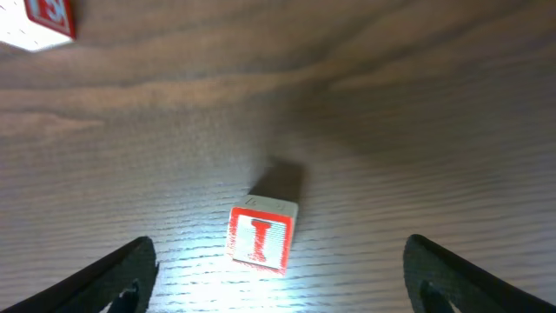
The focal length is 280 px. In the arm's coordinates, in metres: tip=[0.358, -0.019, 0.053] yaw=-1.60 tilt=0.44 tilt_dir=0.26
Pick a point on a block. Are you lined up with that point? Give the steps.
Block: at (263, 216)
Going straight down, the gripper lands at: (285, 230)
Gap right in the image ≈ -0.010 m
Gap up in the image ≈ 0.007 m
Image right, in the arm's axes = (cos(yaw), sin(yaw)) = (cos(-1.60), sin(-1.60)) = (-0.029, -1.000)
Image up, in the arm's axes = (-sin(yaw), cos(yaw)) = (1.000, -0.029)
Move = gap right × image right + gap up × image up = -0.010 × (-0.029, -1.000) + 0.007 × (1.000, -0.029) = (0.007, 0.010) m
New position = tip + move = (0.358, -0.019) + (0.007, 0.010) = (0.365, -0.009) m
Length of the move = √(0.007² + 0.010²) = 0.012 m
Lined up (within 0.02 m)? 0.012 < 0.02, so yes
